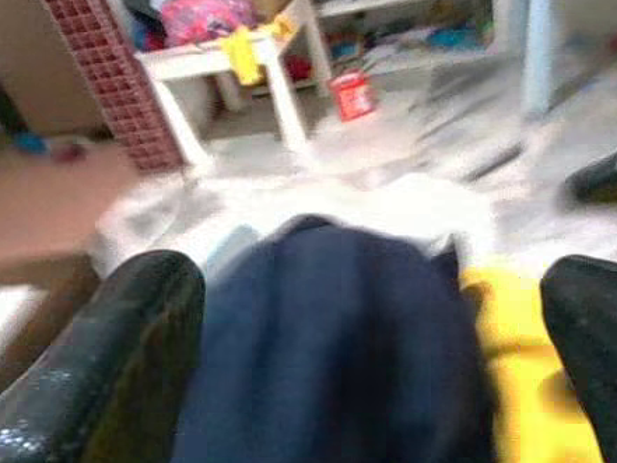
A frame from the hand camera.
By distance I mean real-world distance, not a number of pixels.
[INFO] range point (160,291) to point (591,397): 3 inches.
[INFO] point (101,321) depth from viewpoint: 3 inches.
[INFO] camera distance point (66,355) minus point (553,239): -45 inches.
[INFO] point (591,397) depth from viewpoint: 3 inches.
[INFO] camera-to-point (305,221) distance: 10 inches.
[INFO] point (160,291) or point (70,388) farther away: Point (160,291).
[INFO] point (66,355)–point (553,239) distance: 51 inches.
